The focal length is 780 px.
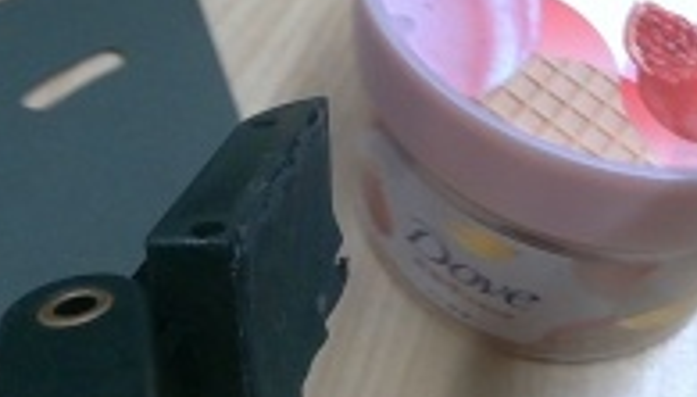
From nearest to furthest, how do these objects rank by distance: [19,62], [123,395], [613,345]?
[123,395] < [613,345] < [19,62]

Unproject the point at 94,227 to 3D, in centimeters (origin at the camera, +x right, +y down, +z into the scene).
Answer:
(-5.4, 0.6, 18.0)

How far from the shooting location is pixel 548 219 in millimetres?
118

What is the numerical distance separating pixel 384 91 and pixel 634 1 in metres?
0.044

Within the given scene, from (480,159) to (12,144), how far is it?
123 mm

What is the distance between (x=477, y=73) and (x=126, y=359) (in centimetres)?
6.8

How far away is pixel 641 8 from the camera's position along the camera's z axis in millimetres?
121

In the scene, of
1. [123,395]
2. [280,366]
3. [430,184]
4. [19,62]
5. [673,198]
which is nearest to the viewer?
[123,395]

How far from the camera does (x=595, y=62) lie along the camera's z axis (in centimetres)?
11.5

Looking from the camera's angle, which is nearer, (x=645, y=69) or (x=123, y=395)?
(x=123, y=395)

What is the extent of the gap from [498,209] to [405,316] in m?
0.054

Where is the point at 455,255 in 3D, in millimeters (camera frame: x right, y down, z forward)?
(20, 10, 142)

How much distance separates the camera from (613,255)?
0.401 ft

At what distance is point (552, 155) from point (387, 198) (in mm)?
49

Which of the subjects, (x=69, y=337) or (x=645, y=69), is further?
(x=645, y=69)

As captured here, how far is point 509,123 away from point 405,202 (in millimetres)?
37

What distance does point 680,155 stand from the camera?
0.105 meters

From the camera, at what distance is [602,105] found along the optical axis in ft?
0.363

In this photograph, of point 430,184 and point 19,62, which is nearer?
point 430,184

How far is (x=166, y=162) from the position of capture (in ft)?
0.620

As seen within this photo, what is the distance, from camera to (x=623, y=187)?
0.108 meters

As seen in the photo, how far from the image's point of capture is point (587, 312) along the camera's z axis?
140mm

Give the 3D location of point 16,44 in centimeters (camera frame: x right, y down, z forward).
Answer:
(-8.3, -4.0, 20.9)
